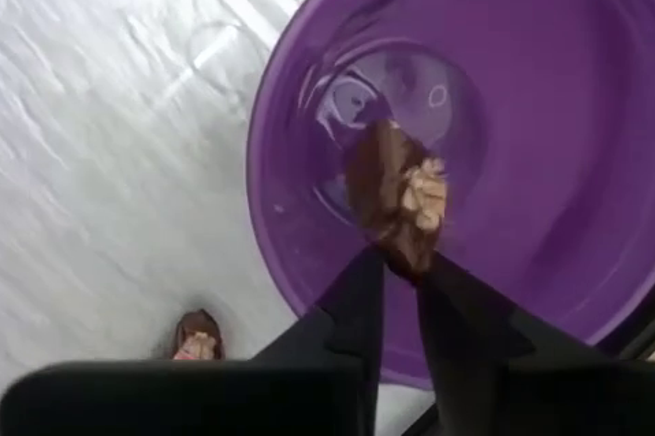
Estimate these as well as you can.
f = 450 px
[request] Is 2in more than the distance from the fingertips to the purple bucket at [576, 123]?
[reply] no
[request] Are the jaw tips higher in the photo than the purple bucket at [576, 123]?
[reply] no
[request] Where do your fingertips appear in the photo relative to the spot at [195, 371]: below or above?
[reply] above
